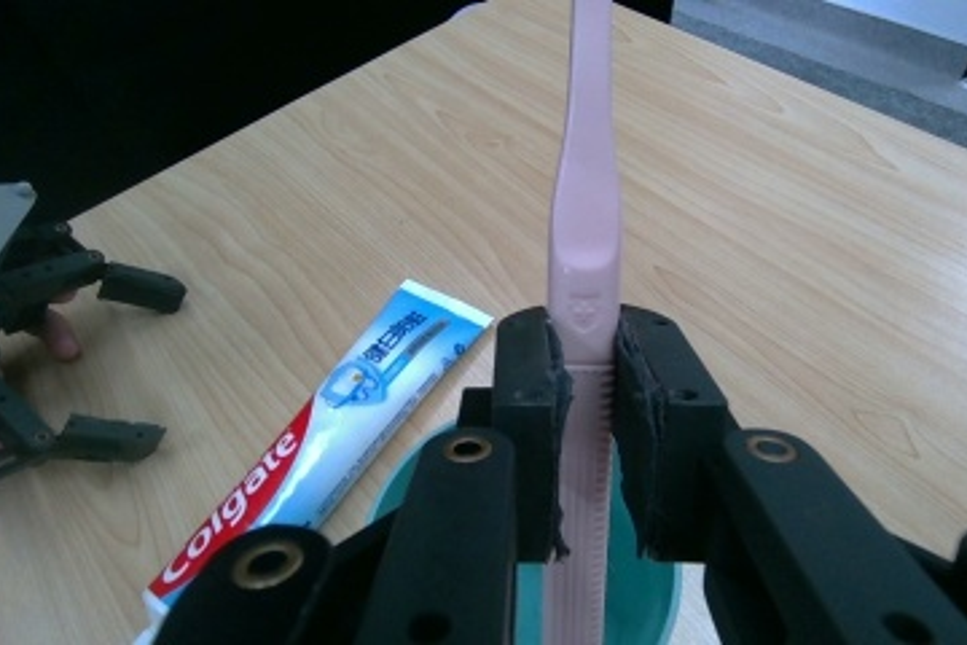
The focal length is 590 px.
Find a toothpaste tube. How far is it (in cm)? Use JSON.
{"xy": [425, 326], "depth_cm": 30.8}
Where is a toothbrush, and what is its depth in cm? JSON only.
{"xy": [584, 208], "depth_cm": 8.4}
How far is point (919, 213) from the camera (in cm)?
34.1
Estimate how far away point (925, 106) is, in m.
1.450
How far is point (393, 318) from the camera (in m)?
0.311
